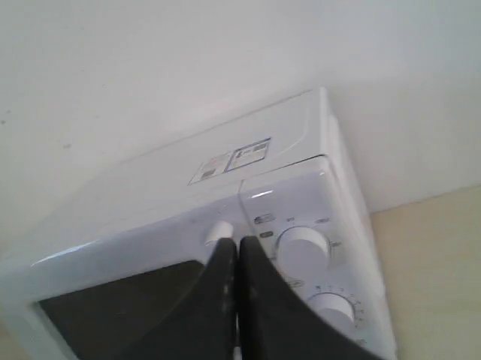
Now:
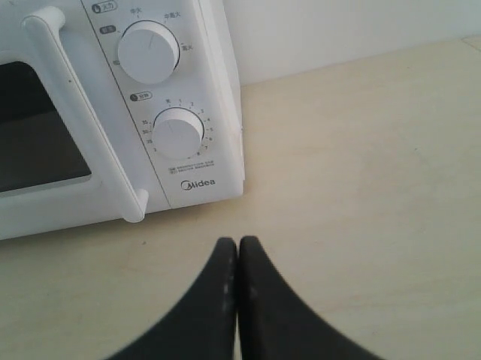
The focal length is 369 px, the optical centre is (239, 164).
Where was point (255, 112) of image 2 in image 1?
[387, 250]
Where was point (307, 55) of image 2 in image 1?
[434, 182]
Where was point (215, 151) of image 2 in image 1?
[366, 330]
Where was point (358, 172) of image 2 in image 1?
out of view
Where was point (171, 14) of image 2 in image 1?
[321, 220]
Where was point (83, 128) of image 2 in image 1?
hidden
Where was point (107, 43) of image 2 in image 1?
[266, 244]
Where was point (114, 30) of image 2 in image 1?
[272, 234]
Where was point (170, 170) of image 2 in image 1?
hidden
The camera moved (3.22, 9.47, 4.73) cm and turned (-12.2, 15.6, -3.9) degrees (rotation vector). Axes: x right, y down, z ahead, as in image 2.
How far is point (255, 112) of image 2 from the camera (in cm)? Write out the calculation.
Same point in image 1: (387, 250)
Lens distortion: small
With the camera's turn undone = (387, 250) rotated by (12.2, -15.6, 3.9) degrees = (274, 172)
Disparity in y = 172 − 112 = 60 px
Pixels from centre = 172 − 164 = 8 px
Depth = (focal length × move down − pixels from centre × move ahead) ÷ disparity = (369 × 9.47 − 8 × 4.73) ÷ 60 = (3494.43 − 37.84) ÷ 60 = 3456.59 ÷ 60 = 57.6 cm
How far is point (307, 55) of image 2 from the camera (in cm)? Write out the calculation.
Same point in image 1: (434, 182)
Lens distortion: small
With the camera's turn undone = (434, 182) rotated by (12.2, -15.6, 3.9) degrees = (321, 113)
Disparity in y = 113 − 55 = 58 px
Pixels from centre = 113 − 164 = -51 px
Depth = (focal length × move down − pixels from centre × move ahead) ÷ disparity = (369 × 9.47 − (-51) × 4.73) ÷ 58 = (3494.43 − (-241.23)) ÷ 58 = 3735.66 ÷ 58 = 64.4 cm
